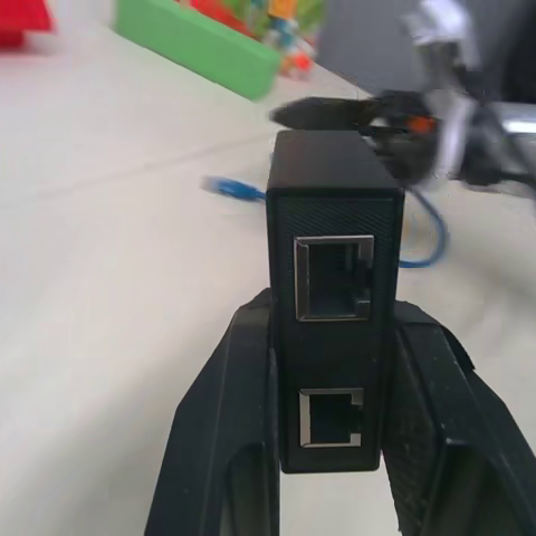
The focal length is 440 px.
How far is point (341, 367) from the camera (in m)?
0.076
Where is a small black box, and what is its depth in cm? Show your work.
Position in the image: (335, 201)
Edge pixels: (273, 301), (393, 301)
Size in pixels = 393 - 273 = 120 px
Actual size: about 2.0 cm
Distance = focal length * actual size / size in pixels = 440 * 2.0 / 120 = 7.3 cm
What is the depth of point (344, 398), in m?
0.078
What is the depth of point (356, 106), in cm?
30.7
